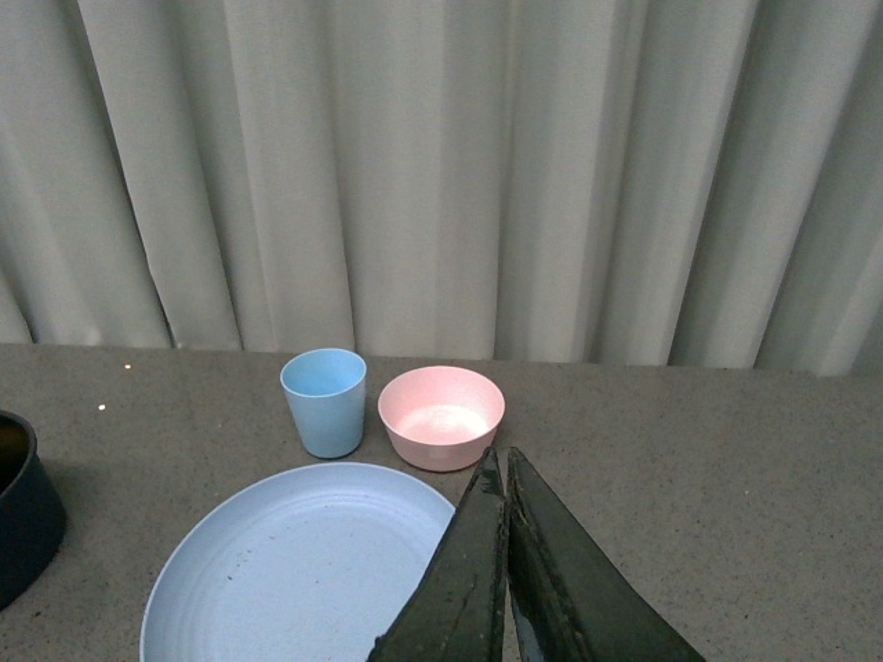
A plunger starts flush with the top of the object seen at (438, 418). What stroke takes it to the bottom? 4.3 cm
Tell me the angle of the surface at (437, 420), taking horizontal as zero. 7°
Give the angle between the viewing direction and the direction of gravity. 60°
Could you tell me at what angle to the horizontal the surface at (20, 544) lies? 84°
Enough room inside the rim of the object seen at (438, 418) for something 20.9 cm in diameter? No
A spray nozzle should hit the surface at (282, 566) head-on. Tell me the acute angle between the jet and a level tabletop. 88°
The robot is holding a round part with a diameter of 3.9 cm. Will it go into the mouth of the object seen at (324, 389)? Yes
